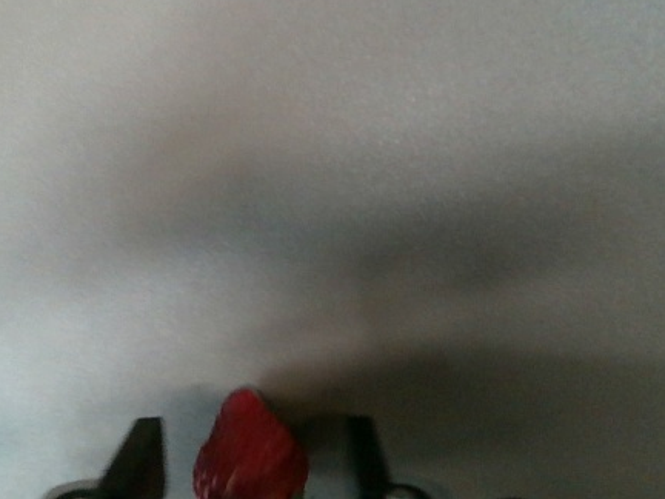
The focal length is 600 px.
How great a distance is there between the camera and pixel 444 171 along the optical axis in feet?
0.441

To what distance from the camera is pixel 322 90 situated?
5.61 inches

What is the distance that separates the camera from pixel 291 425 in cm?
17.6

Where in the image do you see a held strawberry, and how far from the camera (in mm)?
[251, 467], 156 mm

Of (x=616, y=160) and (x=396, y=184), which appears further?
(x=396, y=184)

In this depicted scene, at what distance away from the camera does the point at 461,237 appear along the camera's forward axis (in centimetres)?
13.7

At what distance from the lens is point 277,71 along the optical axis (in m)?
0.147

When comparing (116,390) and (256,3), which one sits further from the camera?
(116,390)

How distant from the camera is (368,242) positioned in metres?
0.148

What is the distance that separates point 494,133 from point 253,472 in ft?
0.339

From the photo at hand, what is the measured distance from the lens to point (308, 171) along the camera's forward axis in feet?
0.493

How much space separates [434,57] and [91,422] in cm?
18.2

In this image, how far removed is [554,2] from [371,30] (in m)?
0.038

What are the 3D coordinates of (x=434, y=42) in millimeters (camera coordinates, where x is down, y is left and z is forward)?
(-44, -22, 128)

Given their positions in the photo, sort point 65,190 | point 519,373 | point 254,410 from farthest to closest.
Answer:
point 65,190 > point 254,410 > point 519,373

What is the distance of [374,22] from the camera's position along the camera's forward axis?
5.21 inches

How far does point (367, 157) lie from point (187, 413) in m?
0.109

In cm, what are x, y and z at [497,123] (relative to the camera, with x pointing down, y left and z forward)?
(-2.6, -3.5, 12.6)
